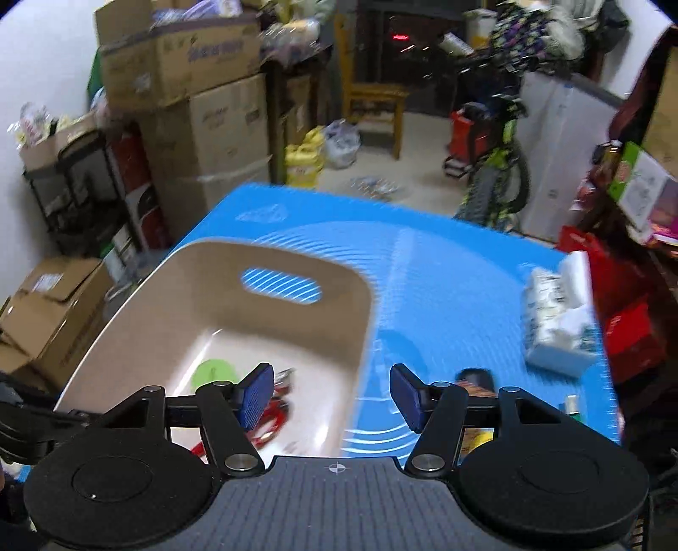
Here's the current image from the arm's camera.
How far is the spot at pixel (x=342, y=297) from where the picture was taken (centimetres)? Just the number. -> 28.8
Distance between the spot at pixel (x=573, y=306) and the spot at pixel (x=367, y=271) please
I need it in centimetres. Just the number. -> 27.8
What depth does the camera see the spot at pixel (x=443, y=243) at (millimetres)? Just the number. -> 487
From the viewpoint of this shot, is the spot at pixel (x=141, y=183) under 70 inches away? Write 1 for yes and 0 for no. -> 1
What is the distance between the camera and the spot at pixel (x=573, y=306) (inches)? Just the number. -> 11.6
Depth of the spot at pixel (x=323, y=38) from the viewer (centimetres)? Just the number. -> 128.1
